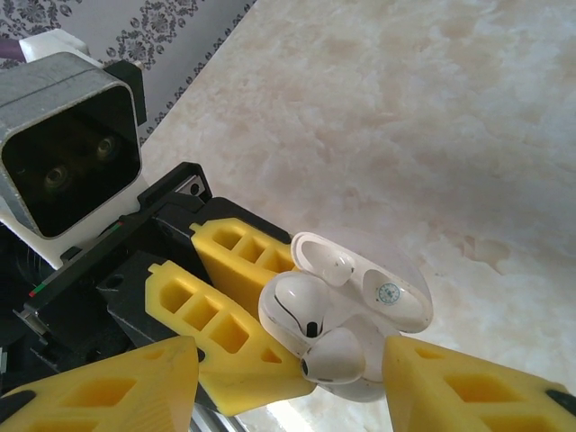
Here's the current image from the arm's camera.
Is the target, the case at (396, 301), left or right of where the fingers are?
Right.
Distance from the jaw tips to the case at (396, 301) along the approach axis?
Around 0.5in.
